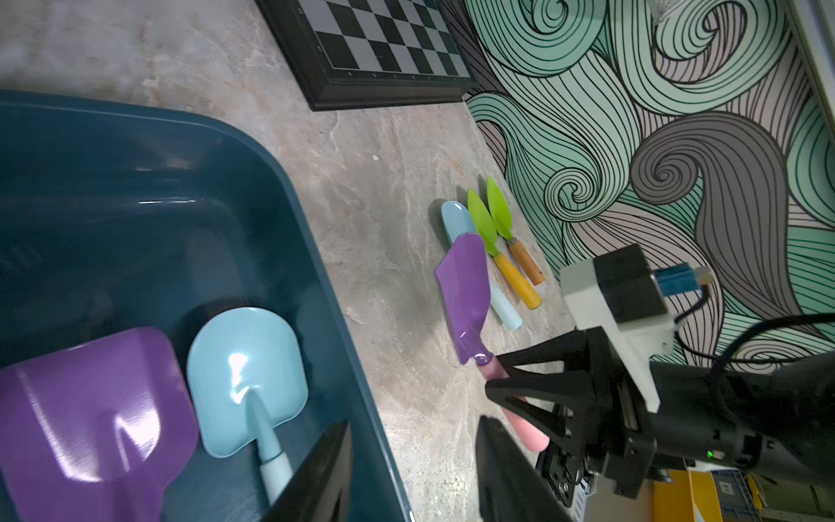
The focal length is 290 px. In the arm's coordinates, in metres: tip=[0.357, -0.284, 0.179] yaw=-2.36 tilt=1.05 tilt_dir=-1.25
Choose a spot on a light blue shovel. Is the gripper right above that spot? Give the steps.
Light blue shovel: at (454, 216)
Spot straight below the gripper: (276, 415)
Gap right in the picture ≈ 0.194 m
Gap up in the picture ≈ 0.230 m
Picture right, in the arm's axes = (cos(yaw), sin(yaw)) = (cos(-2.36), sin(-2.36)) = (-0.710, -0.704)
Picture up, in the arm's axes = (-sin(yaw), cos(yaw)) = (0.704, -0.710)
Move = gap right × picture right + gap up × picture up = 0.194 × (-0.710, -0.704) + 0.230 × (0.704, -0.710) = (0.024, -0.300) m
New position = tip + move = (0.357, -0.284) + (0.024, -0.300) = (0.381, -0.584) m
Distance to move = √(0.024² + (-0.300)²) = 0.301 m
Lined up (within 0.02 m)? 0.301 ≥ 0.02, so no
